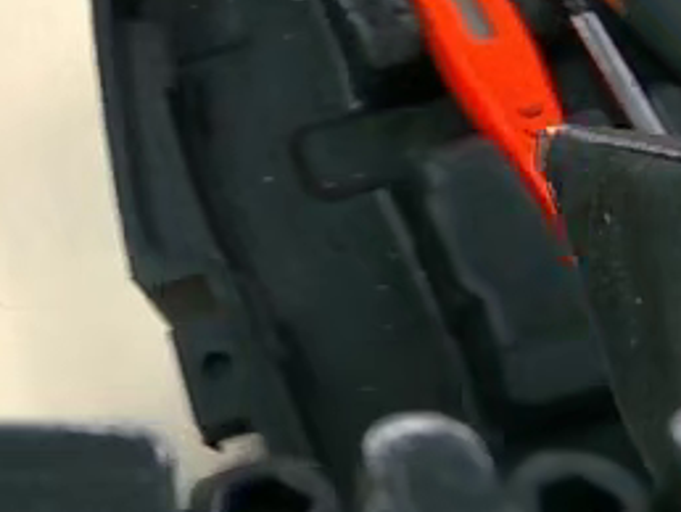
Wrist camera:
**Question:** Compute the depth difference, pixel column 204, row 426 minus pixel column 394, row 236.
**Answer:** roughly -0.040 m

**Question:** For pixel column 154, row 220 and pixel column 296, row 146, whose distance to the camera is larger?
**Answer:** pixel column 296, row 146

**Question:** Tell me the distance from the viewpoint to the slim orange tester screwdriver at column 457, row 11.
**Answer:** roughly 0.221 m

